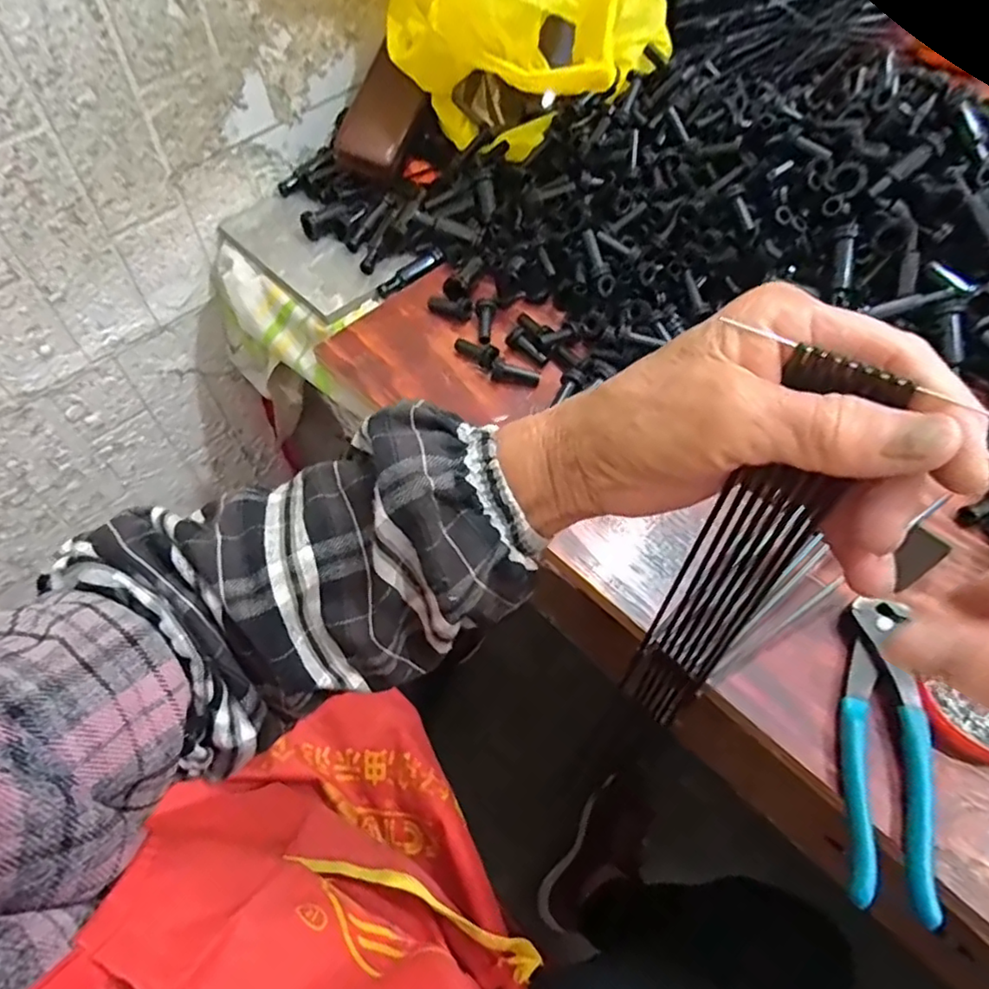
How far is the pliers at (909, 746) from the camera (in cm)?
32.4
